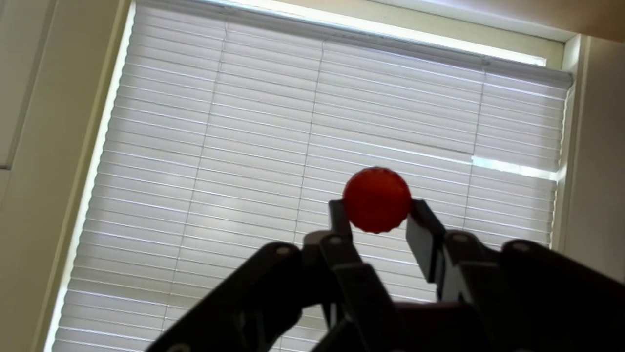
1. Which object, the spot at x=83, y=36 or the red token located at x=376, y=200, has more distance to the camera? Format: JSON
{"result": "spot at x=83, y=36"}
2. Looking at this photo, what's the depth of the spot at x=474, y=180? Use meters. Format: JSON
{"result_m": 0.706}
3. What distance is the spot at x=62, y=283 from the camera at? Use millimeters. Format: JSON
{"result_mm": 625}
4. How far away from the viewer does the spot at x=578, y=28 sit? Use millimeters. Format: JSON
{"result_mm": 664}
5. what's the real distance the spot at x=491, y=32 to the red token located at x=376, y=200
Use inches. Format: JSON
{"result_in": 30.2}
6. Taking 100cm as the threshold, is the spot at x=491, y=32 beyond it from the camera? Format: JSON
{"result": false}
